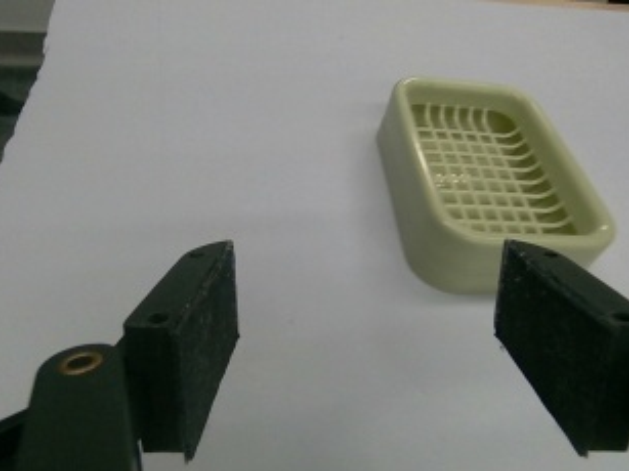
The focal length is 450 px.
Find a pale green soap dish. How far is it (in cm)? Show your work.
Pixel: (488, 183)
Edge pixels: (394, 200), (568, 152)
Apparent size = sqrt((568 - 394)^2 + (200 - 152)^2) = 180 px
Actual size ≈ 9.1 cm
Depth = focal length * actual size / apparent size = 450 * 9.1 / 180 = 22.8 cm
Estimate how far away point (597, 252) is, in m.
0.19
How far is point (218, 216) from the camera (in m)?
0.21
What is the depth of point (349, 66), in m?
0.31
